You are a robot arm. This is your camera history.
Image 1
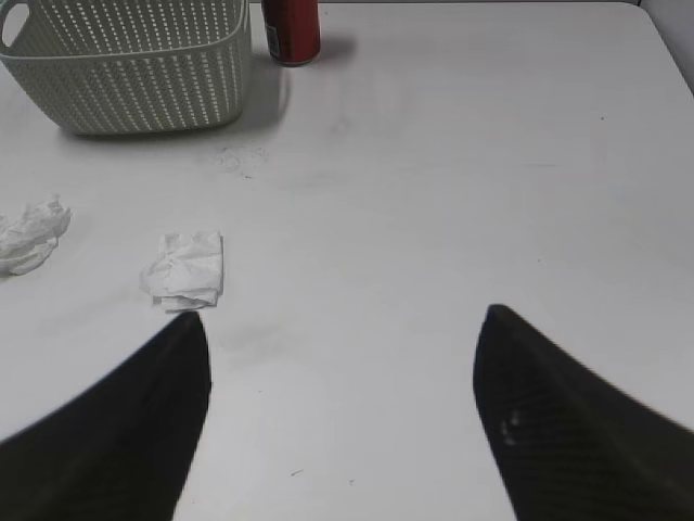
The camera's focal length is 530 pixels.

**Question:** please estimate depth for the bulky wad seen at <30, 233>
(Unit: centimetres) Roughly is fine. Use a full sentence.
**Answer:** From the lens, the bulky wad seen at <30, 233> is about 40 centimetres away.

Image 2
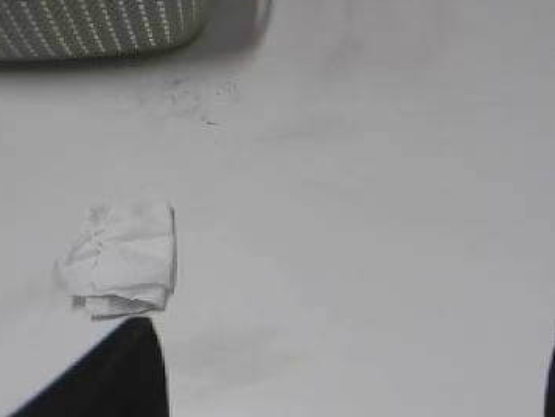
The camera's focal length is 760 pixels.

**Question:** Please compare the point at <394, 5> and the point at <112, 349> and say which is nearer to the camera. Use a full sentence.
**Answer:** Looking at the point at <394, 5> and the point at <112, 349>, what sits nearer the lens is the point at <112, 349>.

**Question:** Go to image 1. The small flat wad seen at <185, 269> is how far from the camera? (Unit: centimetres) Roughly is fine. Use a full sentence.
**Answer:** The estimated depth of the small flat wad seen at <185, 269> from the camera is 38 centimetres.

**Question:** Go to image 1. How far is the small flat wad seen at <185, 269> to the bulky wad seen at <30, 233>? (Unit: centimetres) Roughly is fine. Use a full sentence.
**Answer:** The vector from the small flat wad seen at <185, 269> to the bulky wad seen at <30, 233> has a length of 13 centimetres.

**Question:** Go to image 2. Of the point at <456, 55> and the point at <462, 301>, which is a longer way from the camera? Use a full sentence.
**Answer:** Depth comparison of the point at <456, 55> and the point at <462, 301>: the farther is the point at <456, 55>.

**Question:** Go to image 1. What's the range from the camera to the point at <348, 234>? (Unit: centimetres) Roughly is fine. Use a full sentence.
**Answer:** The camera is separated from the point at <348, 234> by 41 centimetres.

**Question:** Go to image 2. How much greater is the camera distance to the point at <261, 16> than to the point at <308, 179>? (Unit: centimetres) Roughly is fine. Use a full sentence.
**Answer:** Subtracting the depth of the point at <308, 179> from that of the point at <261, 16> gives 10 centimetres.

